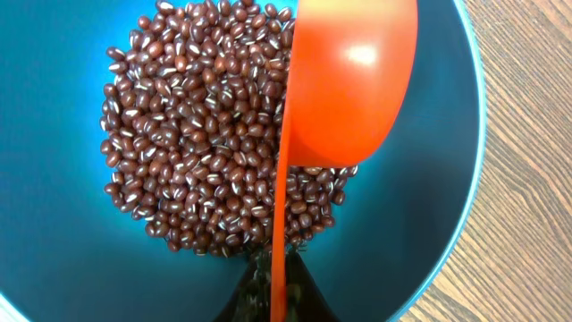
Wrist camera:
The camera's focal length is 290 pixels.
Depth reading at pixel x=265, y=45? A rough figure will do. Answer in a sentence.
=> Its depth is about 13 centimetres.
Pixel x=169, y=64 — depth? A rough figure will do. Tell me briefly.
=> 13 centimetres.
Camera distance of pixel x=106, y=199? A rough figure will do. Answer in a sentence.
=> Pixel x=106, y=199 sits about 13 centimetres away.
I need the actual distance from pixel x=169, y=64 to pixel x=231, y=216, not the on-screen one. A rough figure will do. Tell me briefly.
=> roughly 7 centimetres
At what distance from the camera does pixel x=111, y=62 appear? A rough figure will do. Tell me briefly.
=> Around 13 centimetres.
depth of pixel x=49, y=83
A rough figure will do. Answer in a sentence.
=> I'd estimate 11 centimetres.
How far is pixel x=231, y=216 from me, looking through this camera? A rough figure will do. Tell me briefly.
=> 13 centimetres from the camera.
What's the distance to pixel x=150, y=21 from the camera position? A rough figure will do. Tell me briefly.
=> About 13 centimetres from the camera.
